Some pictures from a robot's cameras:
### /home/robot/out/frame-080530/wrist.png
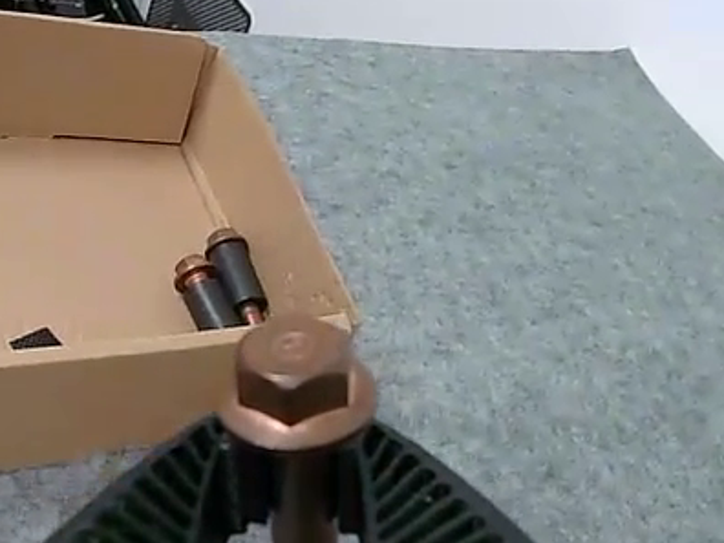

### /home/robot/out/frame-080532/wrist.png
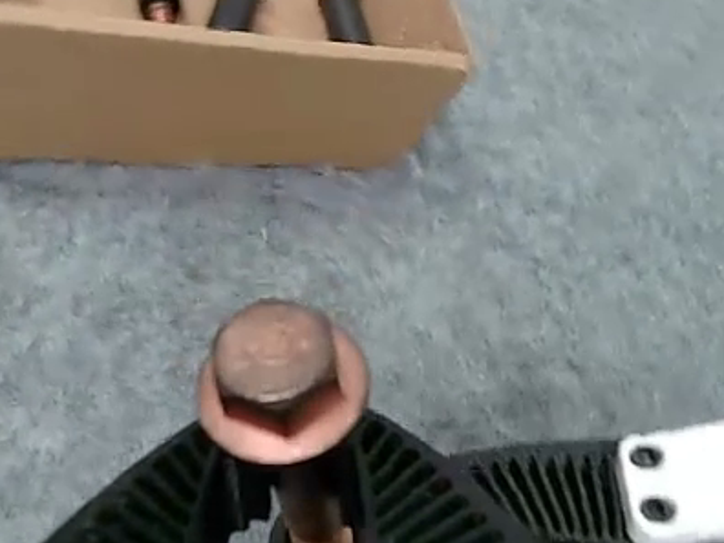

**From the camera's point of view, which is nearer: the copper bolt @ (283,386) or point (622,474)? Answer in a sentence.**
Comparing how far the copper bolt @ (283,386) and point (622,474) are from the camera, the nearer is the copper bolt @ (283,386).

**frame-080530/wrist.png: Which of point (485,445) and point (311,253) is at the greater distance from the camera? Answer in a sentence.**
Given point (485,445) and point (311,253), the farther one from the lens is point (485,445).

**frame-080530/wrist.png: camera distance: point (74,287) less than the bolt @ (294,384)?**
No

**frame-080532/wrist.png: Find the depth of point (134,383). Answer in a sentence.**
Looking through the camera, point (134,383) is about 26.6 centimeters away.

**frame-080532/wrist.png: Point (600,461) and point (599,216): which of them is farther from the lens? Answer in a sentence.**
Comparing point (600,461) with point (599,216), the object at greater depth is point (599,216).

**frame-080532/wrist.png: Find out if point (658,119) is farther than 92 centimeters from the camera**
No

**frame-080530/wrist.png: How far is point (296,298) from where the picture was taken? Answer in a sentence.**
The distance from the camera to point (296,298) is 32.8 centimeters.

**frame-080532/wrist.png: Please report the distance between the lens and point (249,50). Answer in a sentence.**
Point (249,50) is at a depth of 25.6 centimeters.

